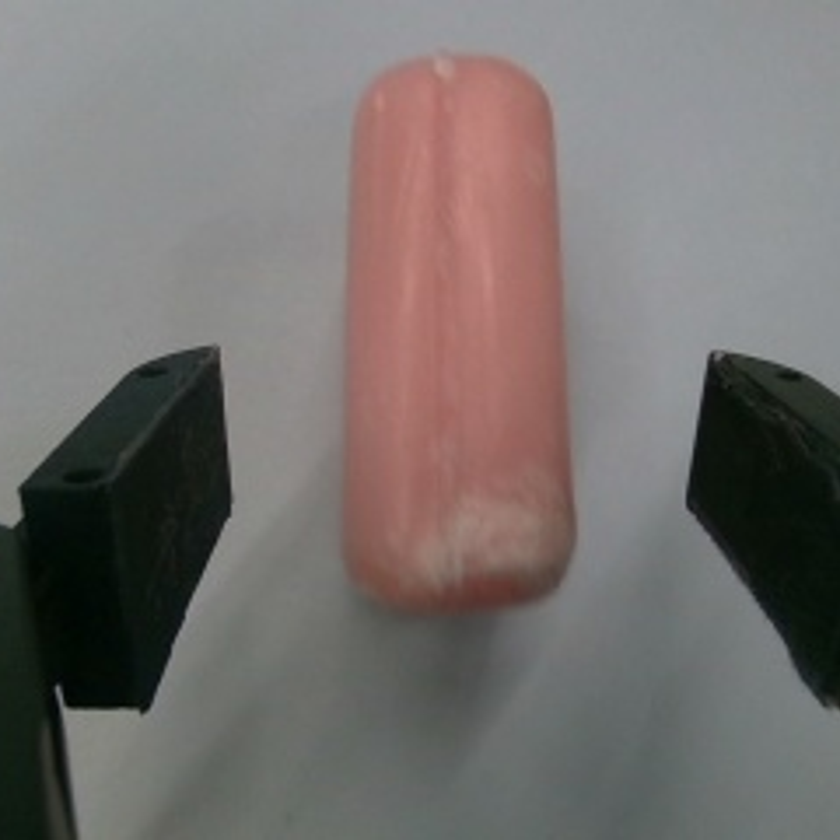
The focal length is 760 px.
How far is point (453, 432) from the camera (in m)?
0.09
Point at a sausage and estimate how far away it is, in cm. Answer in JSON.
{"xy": [456, 330], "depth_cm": 9.6}
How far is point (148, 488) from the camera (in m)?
0.08
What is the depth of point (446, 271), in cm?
9.8
